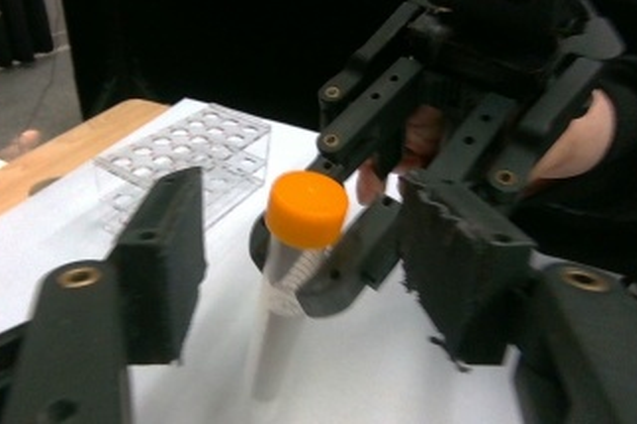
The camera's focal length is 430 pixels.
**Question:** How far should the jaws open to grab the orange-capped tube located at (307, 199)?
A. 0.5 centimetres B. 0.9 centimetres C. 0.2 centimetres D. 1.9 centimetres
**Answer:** D

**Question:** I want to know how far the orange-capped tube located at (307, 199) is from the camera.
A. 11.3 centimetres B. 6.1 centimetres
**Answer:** A

